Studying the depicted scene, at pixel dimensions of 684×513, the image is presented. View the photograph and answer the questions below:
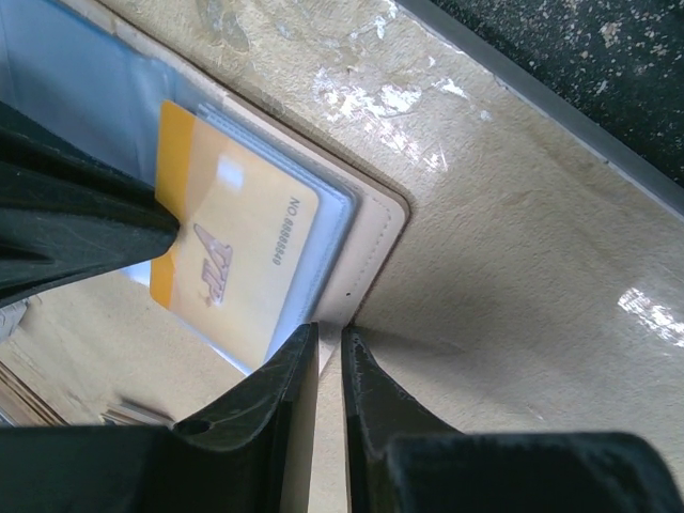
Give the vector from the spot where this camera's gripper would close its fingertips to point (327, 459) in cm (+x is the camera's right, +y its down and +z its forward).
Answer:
(-0.2, 6.2, 4.8)

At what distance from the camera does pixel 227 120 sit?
0.130 meters

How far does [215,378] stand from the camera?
21.4 centimetres

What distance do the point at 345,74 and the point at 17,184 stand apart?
88 mm

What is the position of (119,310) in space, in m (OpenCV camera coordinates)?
(-0.112, 0.027, 0.233)

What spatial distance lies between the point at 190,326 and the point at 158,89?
0.088 meters

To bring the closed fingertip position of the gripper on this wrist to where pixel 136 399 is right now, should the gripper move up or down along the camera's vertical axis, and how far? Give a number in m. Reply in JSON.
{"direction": "down", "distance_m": 0.061}

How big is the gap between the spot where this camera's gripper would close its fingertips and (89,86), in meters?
0.113

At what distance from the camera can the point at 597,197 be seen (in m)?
0.092

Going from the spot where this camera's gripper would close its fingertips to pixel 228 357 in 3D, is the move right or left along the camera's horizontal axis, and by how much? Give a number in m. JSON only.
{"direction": "left", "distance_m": 0.040}

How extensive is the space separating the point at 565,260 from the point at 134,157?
0.136 metres

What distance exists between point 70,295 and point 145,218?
0.147m

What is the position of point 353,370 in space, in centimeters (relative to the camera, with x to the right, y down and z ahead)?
(0.3, 2.5, 10.2)

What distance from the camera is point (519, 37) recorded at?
0.333 feet

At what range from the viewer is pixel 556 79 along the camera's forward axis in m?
0.102

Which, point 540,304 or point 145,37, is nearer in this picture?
point 540,304

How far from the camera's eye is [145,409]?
0.279 meters

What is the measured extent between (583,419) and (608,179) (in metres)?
0.067

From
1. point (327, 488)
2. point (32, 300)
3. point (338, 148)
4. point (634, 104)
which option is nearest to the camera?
point (634, 104)

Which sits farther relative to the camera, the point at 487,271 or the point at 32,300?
the point at 32,300

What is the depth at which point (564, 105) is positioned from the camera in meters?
0.100

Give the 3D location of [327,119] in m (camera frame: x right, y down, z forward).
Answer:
(-0.004, -0.035, 0.117)

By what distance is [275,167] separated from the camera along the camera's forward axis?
4.96 inches

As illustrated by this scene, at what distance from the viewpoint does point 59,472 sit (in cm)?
3.2

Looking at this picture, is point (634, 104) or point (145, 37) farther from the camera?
point (145, 37)

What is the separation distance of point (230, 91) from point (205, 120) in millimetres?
11

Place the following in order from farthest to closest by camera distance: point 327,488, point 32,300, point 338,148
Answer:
point 32,300 → point 327,488 → point 338,148
